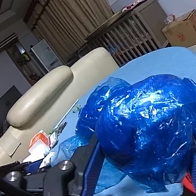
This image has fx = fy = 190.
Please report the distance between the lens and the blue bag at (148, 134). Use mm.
88
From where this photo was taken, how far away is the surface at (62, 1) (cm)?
348.2
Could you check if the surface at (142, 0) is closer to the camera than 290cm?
Yes
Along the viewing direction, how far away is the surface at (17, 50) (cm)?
463.9
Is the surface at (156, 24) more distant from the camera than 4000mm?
No
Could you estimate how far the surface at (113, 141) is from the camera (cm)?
9.7
